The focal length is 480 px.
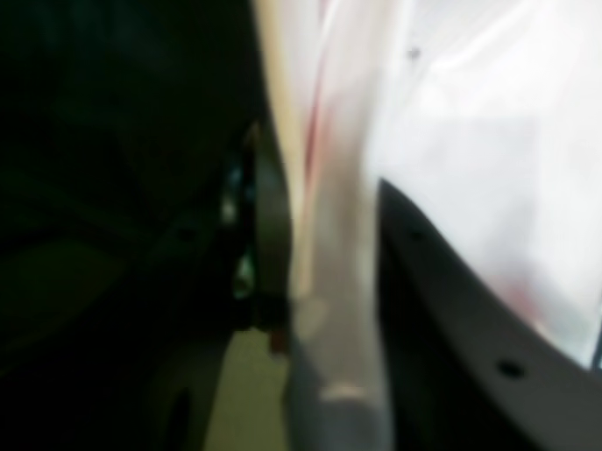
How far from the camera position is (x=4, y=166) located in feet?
1.076

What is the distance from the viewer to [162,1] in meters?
0.222

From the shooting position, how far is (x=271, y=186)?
91mm

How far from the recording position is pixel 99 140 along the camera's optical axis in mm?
274

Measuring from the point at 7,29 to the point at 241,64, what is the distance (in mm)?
169

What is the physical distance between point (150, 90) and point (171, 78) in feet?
0.053

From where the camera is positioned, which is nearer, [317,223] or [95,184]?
[317,223]

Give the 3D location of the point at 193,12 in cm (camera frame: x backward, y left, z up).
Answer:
(-21.6, 5.0, 9.8)

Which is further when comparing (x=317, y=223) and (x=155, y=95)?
(x=155, y=95)

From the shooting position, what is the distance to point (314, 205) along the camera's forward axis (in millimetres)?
91

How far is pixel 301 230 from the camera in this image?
90 mm

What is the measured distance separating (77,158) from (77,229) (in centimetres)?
5.0

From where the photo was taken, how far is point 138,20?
0.233 metres

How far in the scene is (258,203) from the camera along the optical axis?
0.297 ft

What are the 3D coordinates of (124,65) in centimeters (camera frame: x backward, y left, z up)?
(-24.7, 9.2, 8.4)
